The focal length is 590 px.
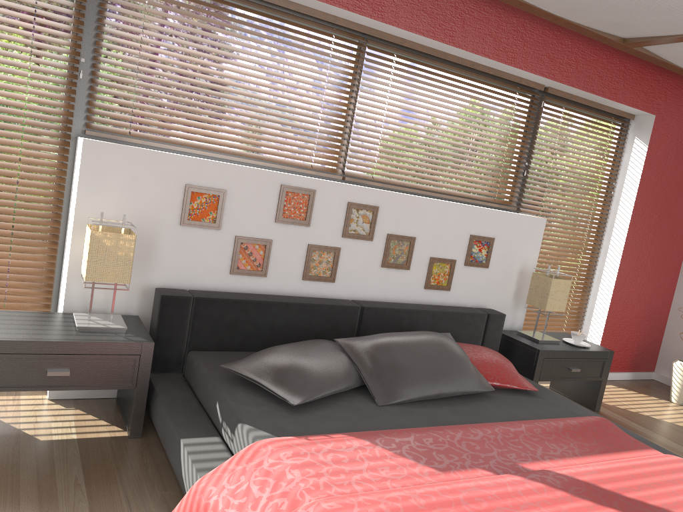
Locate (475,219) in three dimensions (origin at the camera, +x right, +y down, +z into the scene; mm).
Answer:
(843, -228, 3710)

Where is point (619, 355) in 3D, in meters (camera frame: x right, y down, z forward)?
(2.27, 0.81, 4.83)

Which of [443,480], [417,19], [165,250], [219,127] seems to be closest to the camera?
[443,480]

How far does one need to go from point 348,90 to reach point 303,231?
941mm

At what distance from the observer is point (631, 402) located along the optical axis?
170 inches

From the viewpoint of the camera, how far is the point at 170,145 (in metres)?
3.01

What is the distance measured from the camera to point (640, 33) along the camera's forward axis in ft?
11.5

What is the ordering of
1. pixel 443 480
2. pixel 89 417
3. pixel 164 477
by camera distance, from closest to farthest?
1. pixel 443 480
2. pixel 164 477
3. pixel 89 417

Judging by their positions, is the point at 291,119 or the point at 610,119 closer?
the point at 291,119

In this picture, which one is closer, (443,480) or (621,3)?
(443,480)

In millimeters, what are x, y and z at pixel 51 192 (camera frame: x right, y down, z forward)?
(-1384, -304, 2825)

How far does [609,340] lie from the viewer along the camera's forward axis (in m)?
4.74

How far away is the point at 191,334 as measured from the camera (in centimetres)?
279

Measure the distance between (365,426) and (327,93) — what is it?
1.93 meters

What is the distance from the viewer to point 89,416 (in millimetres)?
2624

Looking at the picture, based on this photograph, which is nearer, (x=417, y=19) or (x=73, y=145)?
(x=73, y=145)

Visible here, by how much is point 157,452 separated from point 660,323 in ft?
14.2

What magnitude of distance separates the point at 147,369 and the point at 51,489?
570 millimetres

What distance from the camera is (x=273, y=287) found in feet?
10.3

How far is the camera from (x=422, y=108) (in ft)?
12.1

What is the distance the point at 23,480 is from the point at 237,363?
2.86 ft

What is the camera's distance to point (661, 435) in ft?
12.2

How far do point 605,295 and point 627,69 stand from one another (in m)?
1.72
